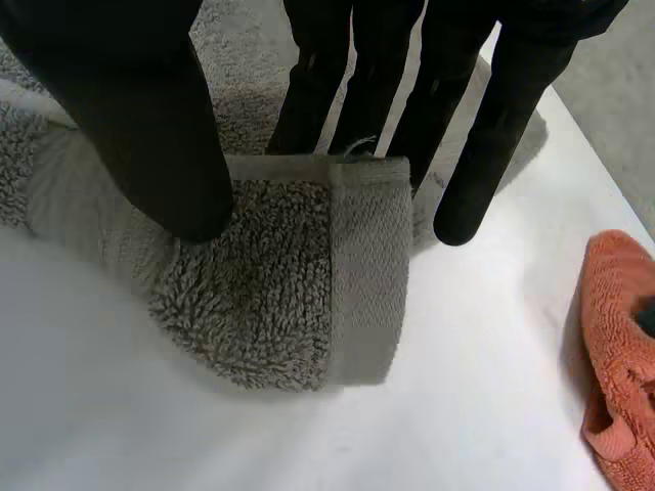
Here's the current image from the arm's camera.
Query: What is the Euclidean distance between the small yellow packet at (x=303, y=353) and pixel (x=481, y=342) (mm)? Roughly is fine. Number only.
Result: no small yellow packet in this image
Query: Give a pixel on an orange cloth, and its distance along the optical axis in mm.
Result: (x=619, y=339), 232 millimetres
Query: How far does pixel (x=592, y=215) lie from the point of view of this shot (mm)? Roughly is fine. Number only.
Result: 403
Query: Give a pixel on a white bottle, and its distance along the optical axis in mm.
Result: not found
